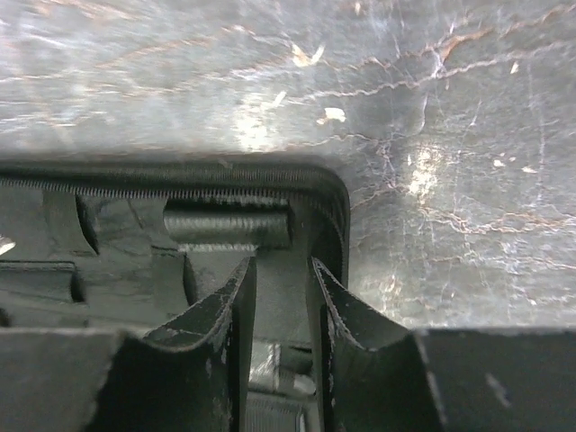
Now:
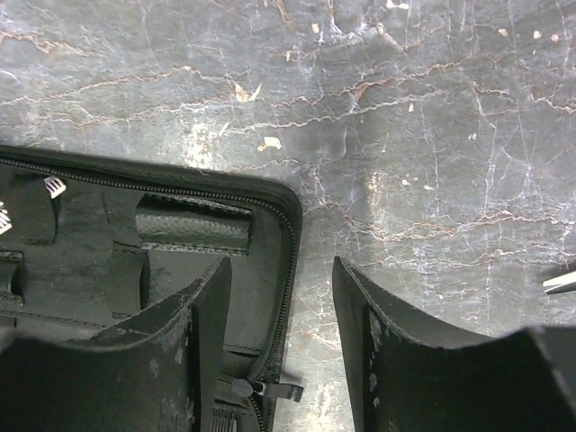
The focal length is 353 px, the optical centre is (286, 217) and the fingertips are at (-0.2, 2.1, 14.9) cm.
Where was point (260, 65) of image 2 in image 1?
[323, 20]
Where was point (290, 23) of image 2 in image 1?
out of view
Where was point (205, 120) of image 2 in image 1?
[258, 88]
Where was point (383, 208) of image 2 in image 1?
[467, 194]
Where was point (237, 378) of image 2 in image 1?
[299, 374]
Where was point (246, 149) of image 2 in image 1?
[304, 123]
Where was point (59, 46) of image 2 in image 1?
[104, 10]
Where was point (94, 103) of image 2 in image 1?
[139, 72]
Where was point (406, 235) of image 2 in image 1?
[494, 227]
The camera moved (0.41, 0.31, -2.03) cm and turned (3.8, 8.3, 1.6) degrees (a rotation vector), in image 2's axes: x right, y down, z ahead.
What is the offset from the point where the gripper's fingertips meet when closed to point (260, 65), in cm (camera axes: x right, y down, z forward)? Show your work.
Same point in image 1: (323, 20)
Lens distortion: small
Without the rotation = (323, 20) rotated by (-3.8, -8.3, -1.6) degrees = (266, 50)
Disparity in y = 50 − 65 = -15 px
Pixels from centre = 50 − 217 = -167 px
Depth = (focal length × move down − pixels from centre × move ahead) ÷ disparity = (353 × 0.31 − (-167) × (-2.03)) ÷ (-15) = (109.43 − 339.01) ÷ (-15) = -229.58 ÷ (-15) = 15.3 cm
Right of the camera = (x − centre x) × depth ÷ focal length = (260 − 286) × 15.3 ÷ 353 = -1.1 cm
Down from the camera = (y − centre y) × depth ÷ focal length = (65 − 217) × 15.3 ÷ 353 = -6.6 cm
Offset = (right, down, depth) − fingertips = (-1.1, -6.6, 15.3) − (-0.2, 2.1, 14.9) = (-0.9, -8.7, 0.4) cm
Between the fingers? no
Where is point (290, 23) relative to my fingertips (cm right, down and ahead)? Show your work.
Same point in image 1: out of view, so can't triangulate
Estimated depth ≈ 14.8 cm
Right of the camera = (x − centre x) × depth ÷ focal length = (290 − 286) × 14.8 ÷ 353 = 0.2 cm
Down from the camera = (y − centre y) × depth ÷ focal length = (23 − 217) × 14.8 ÷ 353 = -8.1 cm
Offset = (right, down, depth) − fingertips = (0.2, -8.1, 14.8) − (-0.2, 2.1, 14.9) = (0.4, -10.2, -0.1) cm
Between the fingers? no
